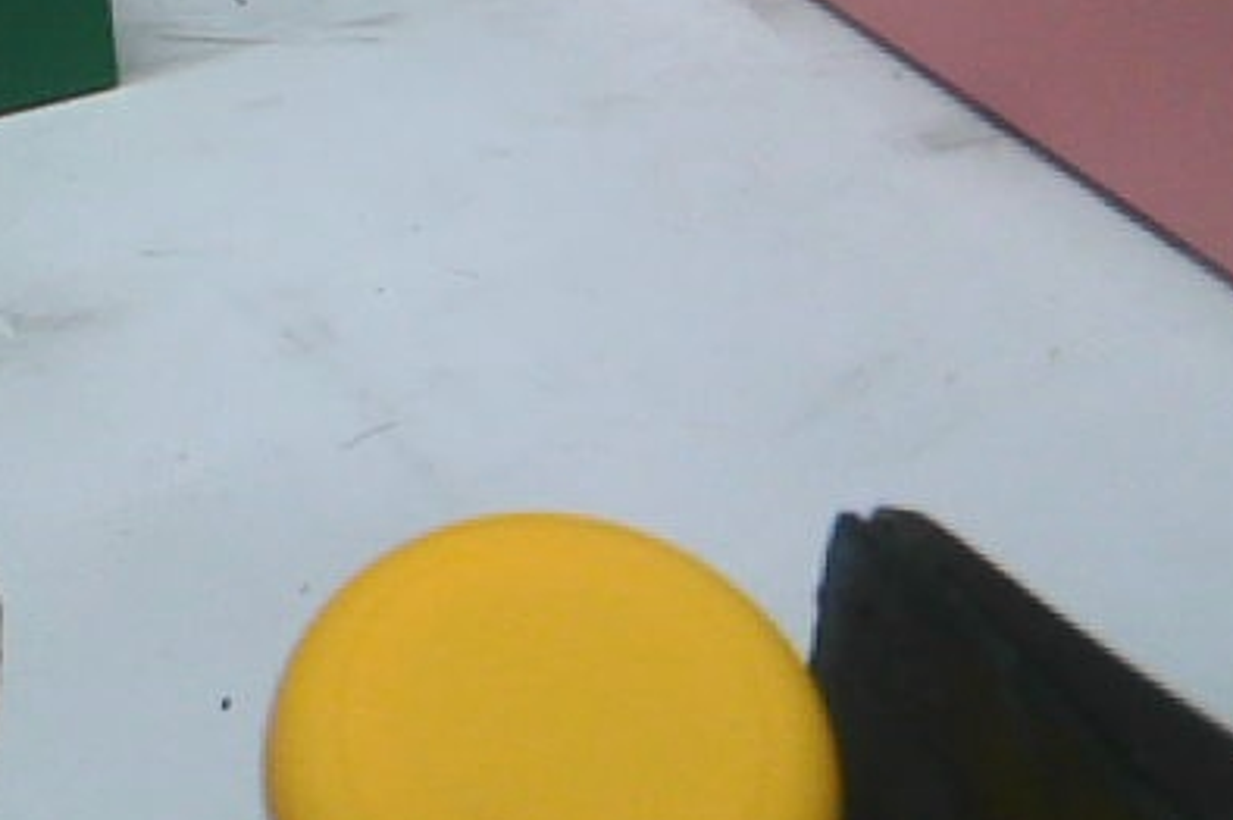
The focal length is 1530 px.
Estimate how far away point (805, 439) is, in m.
0.226
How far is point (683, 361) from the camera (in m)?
0.238
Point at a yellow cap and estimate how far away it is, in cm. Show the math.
Position in the image: (558, 768)
Edge pixels: (267, 784), (837, 784)
Size in the image = 837 - 267 = 570 px
True size: about 3.6 cm
Distance from the camera = focal length * true size / size in the image = 1530 * 3.6 / 570 = 9.7 cm
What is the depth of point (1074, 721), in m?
0.083
